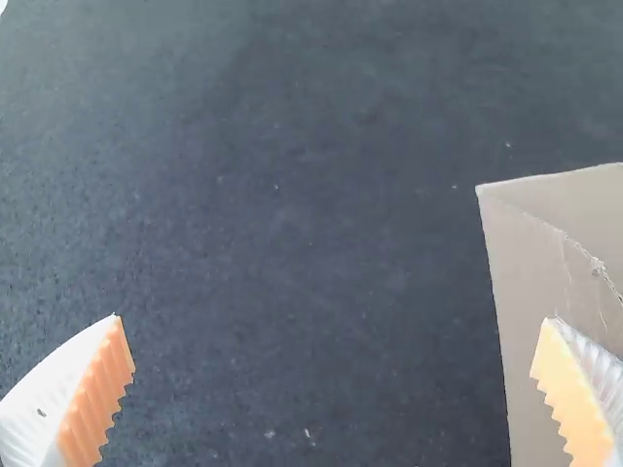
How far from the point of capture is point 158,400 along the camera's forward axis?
0.28 meters

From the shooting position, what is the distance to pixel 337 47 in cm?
42.6

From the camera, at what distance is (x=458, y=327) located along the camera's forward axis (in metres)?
0.30

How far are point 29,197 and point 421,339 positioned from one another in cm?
30.1

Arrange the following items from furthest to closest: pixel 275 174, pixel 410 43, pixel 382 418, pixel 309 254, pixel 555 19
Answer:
1. pixel 555 19
2. pixel 410 43
3. pixel 275 174
4. pixel 309 254
5. pixel 382 418

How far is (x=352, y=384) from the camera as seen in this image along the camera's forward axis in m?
0.28

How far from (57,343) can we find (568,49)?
1.621ft

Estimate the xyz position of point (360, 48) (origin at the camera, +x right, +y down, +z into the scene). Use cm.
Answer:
(2.1, -16.4, 42.5)

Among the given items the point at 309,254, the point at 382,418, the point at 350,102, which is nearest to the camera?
the point at 382,418

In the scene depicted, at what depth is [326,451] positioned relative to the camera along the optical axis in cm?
26.4

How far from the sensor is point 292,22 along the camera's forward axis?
1.462 feet

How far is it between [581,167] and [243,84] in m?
0.27

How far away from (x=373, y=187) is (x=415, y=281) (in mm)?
72

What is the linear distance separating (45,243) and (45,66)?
0.22 m

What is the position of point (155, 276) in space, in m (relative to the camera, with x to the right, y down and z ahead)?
(-0.111, 0.021, 0.316)

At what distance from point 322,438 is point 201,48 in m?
0.34

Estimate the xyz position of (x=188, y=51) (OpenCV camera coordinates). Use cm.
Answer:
(-12.9, -16.8, 42.7)

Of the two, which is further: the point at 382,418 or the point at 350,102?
the point at 350,102

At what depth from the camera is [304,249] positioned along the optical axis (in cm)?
32.6

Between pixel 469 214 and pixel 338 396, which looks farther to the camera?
pixel 469 214

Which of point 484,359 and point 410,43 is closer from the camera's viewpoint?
point 484,359

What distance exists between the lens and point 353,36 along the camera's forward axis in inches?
17.10

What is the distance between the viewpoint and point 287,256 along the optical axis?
0.32 meters
